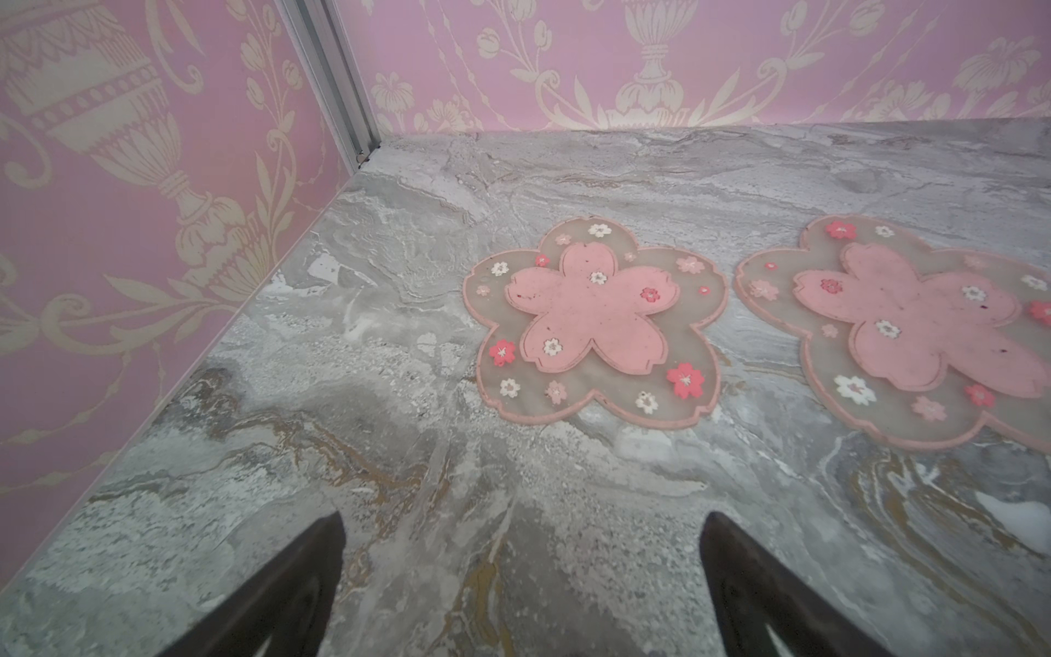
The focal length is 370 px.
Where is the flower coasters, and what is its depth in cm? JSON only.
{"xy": [594, 322], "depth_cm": 20.5}
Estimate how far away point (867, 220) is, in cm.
23.6
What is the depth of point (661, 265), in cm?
22.8
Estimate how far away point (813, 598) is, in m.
0.065
